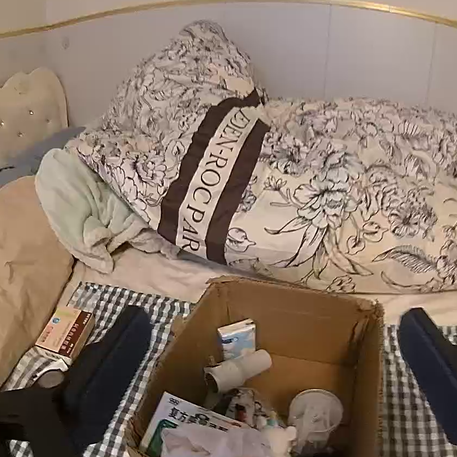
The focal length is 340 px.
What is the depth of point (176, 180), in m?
0.587
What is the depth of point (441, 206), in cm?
63.6
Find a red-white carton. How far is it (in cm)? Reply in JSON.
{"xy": [67, 329], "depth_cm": 46.8}
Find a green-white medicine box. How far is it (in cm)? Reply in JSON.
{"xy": [201, 417], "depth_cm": 26.9}
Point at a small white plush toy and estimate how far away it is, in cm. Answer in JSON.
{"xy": [281, 444], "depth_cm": 23.1}
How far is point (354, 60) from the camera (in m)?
1.112
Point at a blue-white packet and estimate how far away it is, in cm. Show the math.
Pixel: (238, 335)
Endpoints: (220, 343), (255, 335)
Apparent size = √((255 - 220)² + (343 - 335)²) = 36 px
Actual size ≈ 5.1 cm
Distance = focal length · actual size / apparent size = 340 · 5.1 / 36 = 48.2 cm
